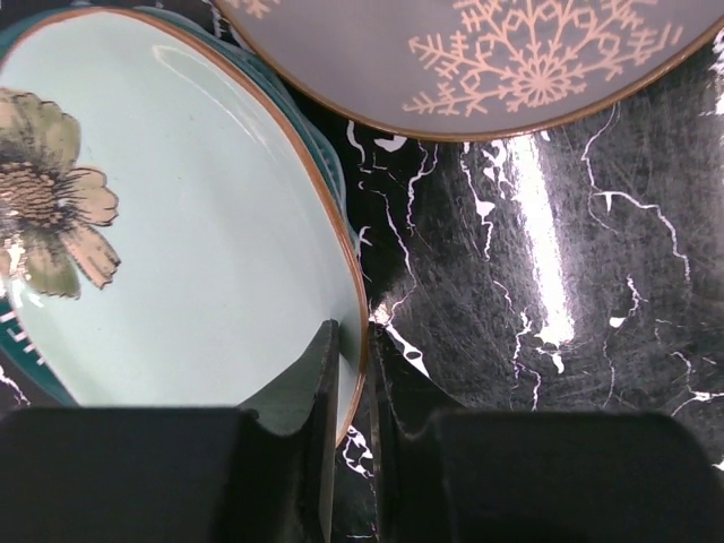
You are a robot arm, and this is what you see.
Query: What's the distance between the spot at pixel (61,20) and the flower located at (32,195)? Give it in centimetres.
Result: 7.4 cm.
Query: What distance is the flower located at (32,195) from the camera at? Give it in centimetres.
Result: 18.8 cm.
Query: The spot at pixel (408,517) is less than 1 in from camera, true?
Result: No.
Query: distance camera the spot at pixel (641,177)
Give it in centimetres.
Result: 18.3 cm.
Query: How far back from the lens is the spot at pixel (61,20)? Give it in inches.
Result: 6.0 in.
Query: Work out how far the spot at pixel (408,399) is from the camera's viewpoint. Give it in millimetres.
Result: 82 mm.
